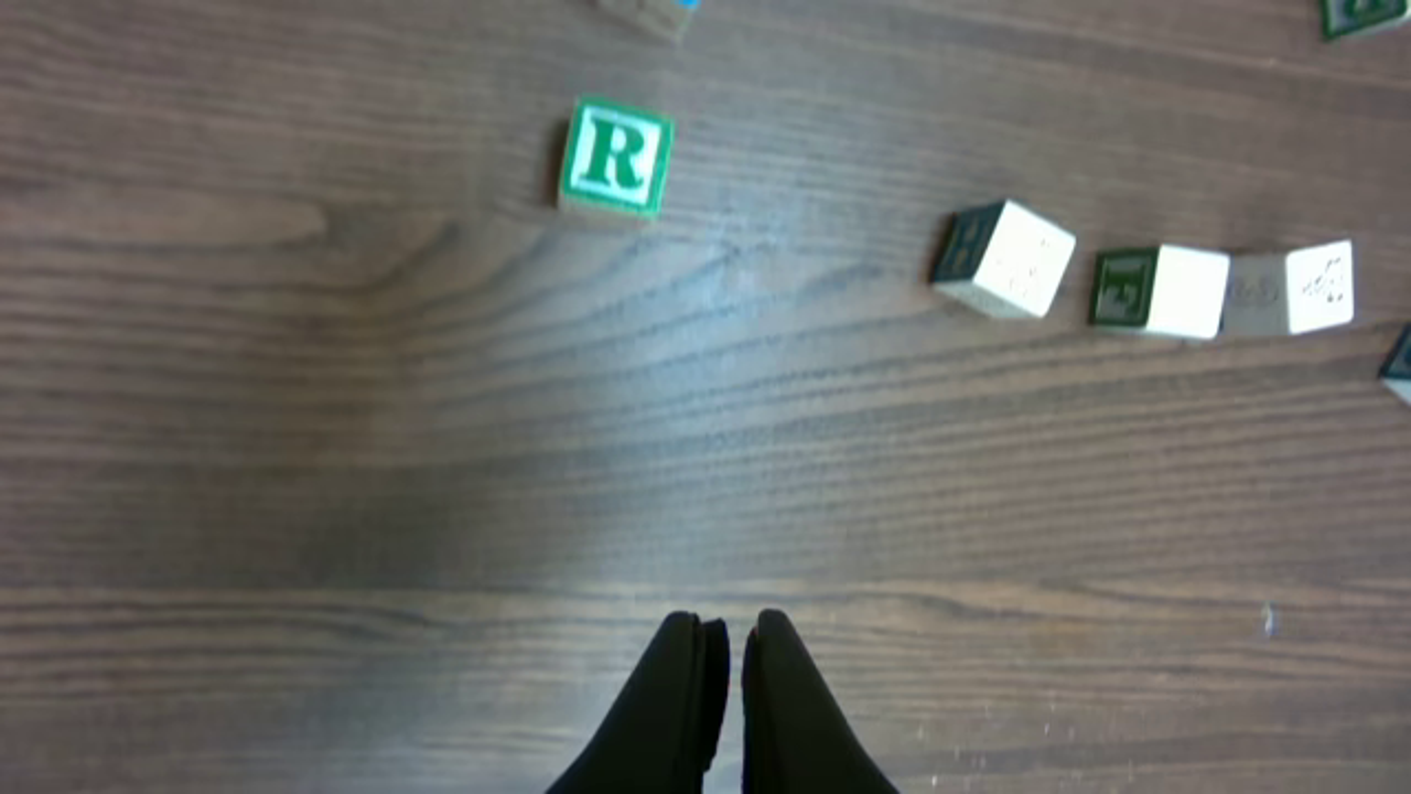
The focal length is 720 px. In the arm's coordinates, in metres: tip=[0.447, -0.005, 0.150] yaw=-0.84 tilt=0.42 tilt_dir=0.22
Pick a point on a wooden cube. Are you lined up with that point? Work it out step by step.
Wooden cube: pixel (1006, 252)
Going straight down, the gripper lands at: (605, 456)
Error right in the picture: about 0.130 m
Error up in the picture: about 0.070 m
Picture right, in the arm's axes = (cos(yaw), sin(yaw)) = (cos(-0.84), sin(-0.84)) = (0.667, -0.745)
Picture up, in the arm's axes = (-sin(yaw), cos(yaw)) = (0.745, 0.667)
Move = error right * picture right + error up * picture up = 0.130 * (0.667, -0.745) + 0.070 * (0.745, 0.667) = (0.139, -0.050) m
Target = tip + move = (0.447, -0.005) + (0.139, -0.050) = (0.586, -0.055) m
Length of the move = sqrt(0.139^2 + (-0.050)^2) = 0.148 m
Lined up (within 0.02 m)? 0.148 >= 0.02, so no
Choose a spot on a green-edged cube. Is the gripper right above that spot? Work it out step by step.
Green-edged cube: pixel (620, 135)
Going straight down, the gripper lands at: (605, 456)
Error right in the picture: about 0.002 m
Error up in the picture: about 0.099 m
Picture right, in the arm's axes = (cos(yaw), sin(yaw)) = (cos(-0.84), sin(-0.84)) = (0.667, -0.745)
Picture up, in the arm's axes = (-sin(yaw), cos(yaw)) = (0.745, 0.667)
Move = error right * picture right + error up * picture up = 0.002 * (0.667, -0.745) + 0.099 * (0.745, 0.667) = (0.075, 0.065) m
Target = tip + move = (0.447, -0.005) + (0.075, 0.065) = (0.522, 0.060) m
Length of the move = sqrt(0.075^2 + 0.065^2) = 0.099 m
Lined up (within 0.02 m)? 0.099 >= 0.02, so no
